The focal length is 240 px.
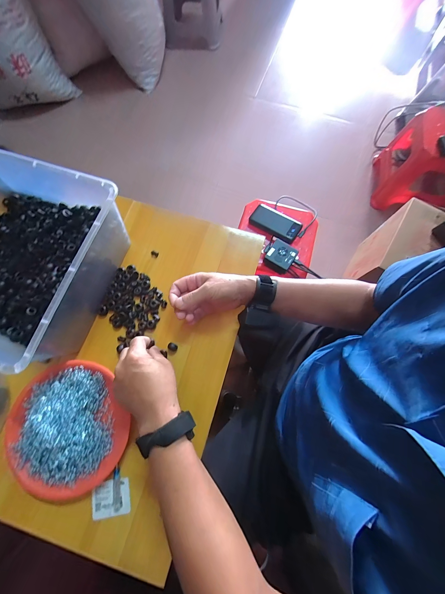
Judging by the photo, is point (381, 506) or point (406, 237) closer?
point (381, 506)

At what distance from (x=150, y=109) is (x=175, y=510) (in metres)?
1.609

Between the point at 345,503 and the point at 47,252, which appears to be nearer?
the point at 345,503

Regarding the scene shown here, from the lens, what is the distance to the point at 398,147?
0.995m

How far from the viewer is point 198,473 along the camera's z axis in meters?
0.294

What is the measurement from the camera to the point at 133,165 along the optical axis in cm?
146.6

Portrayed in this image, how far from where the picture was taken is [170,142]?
4.930 ft

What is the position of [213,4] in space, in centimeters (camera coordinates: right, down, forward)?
(-3.9, -123.4, 103.2)

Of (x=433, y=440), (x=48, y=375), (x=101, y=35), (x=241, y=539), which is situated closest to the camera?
(x=433, y=440)

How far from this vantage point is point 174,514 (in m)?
0.271

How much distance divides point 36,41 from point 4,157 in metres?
1.047

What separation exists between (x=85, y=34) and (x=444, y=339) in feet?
5.190

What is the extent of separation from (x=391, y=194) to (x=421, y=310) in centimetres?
94.4

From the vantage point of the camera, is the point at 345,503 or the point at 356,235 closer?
the point at 345,503

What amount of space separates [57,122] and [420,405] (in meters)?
1.659

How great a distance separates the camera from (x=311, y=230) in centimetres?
76.0

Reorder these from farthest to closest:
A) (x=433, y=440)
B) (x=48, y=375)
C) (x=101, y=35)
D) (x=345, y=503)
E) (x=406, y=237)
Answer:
(x=101, y=35) > (x=406, y=237) > (x=48, y=375) > (x=345, y=503) > (x=433, y=440)

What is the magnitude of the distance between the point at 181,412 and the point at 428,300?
12.47 inches

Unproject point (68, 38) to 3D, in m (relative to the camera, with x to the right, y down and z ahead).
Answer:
(-0.642, -1.076, 1.017)

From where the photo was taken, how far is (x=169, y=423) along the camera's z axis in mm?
306

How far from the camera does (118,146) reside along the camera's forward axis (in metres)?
1.360

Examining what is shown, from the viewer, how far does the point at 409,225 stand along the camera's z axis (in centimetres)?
70.1

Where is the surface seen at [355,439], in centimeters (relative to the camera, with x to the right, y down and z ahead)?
(14.3, 15.3, 26.2)
